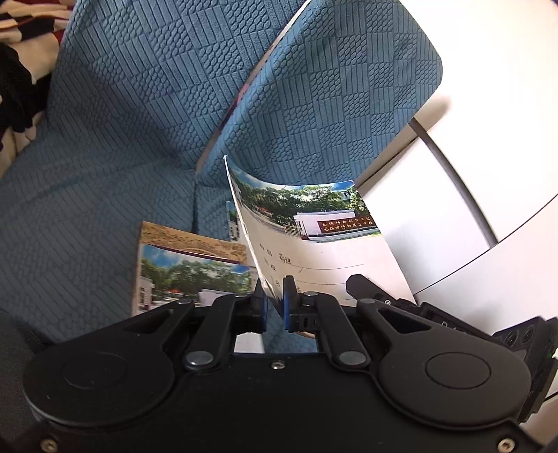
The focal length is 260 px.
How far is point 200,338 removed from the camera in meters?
0.068

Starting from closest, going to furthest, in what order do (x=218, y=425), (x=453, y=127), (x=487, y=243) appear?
(x=218, y=425), (x=487, y=243), (x=453, y=127)

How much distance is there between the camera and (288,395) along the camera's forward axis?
0.048 meters

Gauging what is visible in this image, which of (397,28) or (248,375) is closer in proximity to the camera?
(248,375)

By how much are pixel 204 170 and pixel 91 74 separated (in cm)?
31.7

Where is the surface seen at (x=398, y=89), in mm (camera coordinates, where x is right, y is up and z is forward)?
(264, 284, 474)

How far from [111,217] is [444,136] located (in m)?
0.775

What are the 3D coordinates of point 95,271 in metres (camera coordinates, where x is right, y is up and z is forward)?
(-0.247, -0.071, 0.297)

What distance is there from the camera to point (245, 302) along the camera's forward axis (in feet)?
0.341

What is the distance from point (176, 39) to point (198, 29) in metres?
0.042

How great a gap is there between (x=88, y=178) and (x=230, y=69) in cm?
31.6

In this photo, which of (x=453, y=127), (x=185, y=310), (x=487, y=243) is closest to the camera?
(x=185, y=310)

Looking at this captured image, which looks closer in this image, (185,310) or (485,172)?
(185,310)

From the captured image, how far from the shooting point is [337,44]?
38.4cm

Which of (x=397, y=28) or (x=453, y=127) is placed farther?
(x=453, y=127)

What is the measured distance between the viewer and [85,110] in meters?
0.371

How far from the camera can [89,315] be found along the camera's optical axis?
0.849 feet

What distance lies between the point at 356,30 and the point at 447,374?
51.0cm

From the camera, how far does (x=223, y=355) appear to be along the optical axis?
0.061m

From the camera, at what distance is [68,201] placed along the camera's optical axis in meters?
0.320

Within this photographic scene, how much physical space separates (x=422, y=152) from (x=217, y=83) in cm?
54.7

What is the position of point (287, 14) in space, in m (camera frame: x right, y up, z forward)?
(0.021, 0.359, 0.356)

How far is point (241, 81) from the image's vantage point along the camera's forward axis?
427 millimetres
